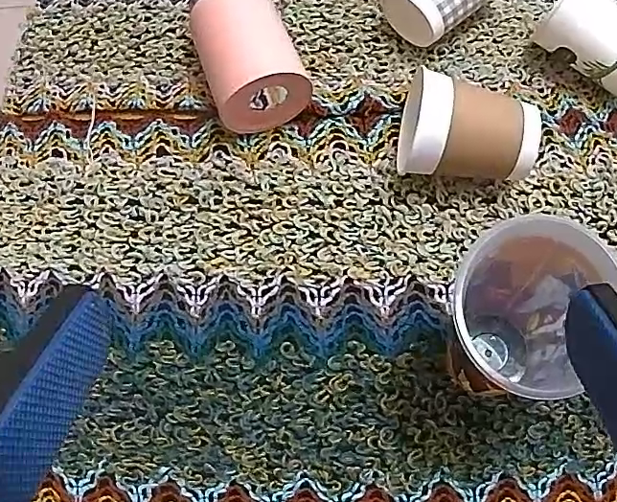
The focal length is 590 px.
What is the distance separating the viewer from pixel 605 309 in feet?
0.332

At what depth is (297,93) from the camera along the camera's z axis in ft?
1.257

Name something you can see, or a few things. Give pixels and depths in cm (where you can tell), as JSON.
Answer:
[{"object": "pink tumbler", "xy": [243, 51], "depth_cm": 35.9}, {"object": "clear plastic cup", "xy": [537, 307]}, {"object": "brown-sleeved paper cup", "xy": [469, 125], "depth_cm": 34.3}, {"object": "table", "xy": [331, 464], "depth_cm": 34.5}]

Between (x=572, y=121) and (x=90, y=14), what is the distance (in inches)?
15.84

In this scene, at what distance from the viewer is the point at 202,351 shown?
0.368 m

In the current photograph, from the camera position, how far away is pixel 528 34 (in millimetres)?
434

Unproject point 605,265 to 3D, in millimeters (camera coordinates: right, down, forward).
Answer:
(147, 13, 268)

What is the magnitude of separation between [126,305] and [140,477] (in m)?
0.114

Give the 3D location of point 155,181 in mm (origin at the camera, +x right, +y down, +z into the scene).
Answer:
(-107, -46, 402)

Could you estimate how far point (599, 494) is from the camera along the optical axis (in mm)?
331

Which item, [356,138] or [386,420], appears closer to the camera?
[386,420]

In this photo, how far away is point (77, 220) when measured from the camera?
39.4cm

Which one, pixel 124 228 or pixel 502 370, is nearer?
pixel 502 370

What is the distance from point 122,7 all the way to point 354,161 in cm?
23.8

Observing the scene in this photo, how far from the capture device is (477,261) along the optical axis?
0.277 meters

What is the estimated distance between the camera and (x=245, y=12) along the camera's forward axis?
0.369 meters

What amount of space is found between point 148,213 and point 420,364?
204mm

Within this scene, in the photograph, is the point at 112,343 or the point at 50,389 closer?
the point at 50,389
